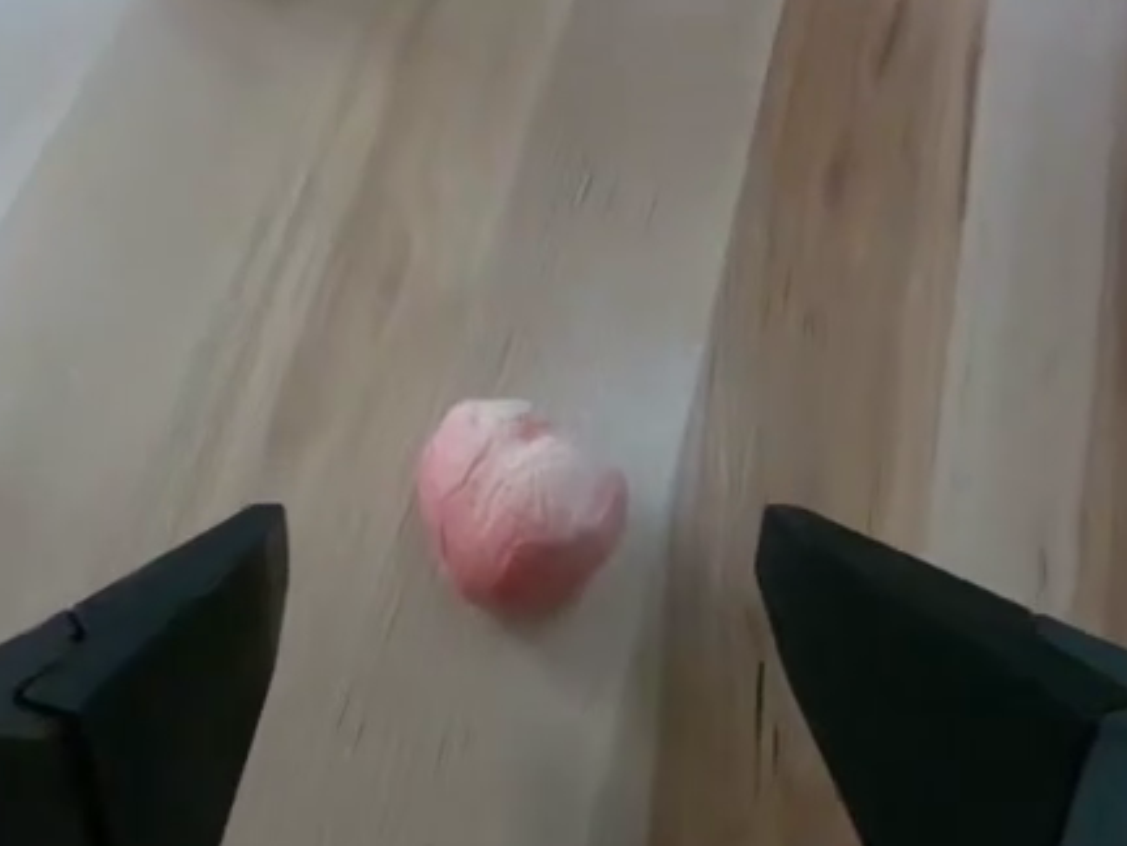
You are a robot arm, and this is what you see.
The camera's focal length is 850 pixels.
To grasp the small pink toy fruit, the gripper must open about 3 centimeters.
From where the picture was taken, the small pink toy fruit is about 12 centimeters away.
The distance between the lens and the light wooden table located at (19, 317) is 15 centimeters.
